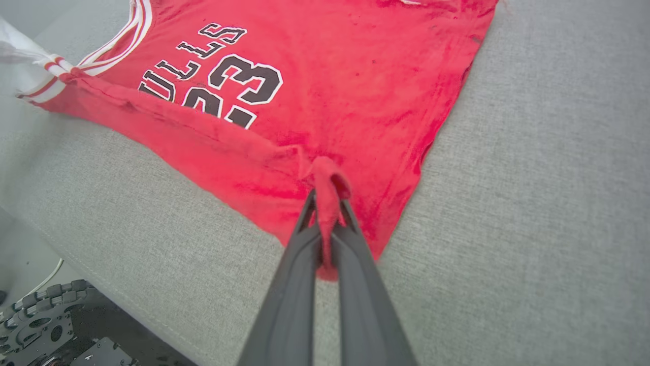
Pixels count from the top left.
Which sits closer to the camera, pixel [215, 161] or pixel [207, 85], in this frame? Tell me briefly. Pixel [215, 161], I think.
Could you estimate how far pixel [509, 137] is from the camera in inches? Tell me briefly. Estimated at 6.5 in.
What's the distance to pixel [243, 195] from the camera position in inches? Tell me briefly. Looks like 7.1 in.
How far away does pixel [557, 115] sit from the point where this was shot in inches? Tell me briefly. 6.6 in from the camera.
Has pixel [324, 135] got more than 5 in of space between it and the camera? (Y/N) Y.
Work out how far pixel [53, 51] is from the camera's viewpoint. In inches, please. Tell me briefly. Close to 14.1 in.
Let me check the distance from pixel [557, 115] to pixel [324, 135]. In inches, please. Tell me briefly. About 6.5 in.
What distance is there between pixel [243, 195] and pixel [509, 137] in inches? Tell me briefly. That's roughly 7.5 in.
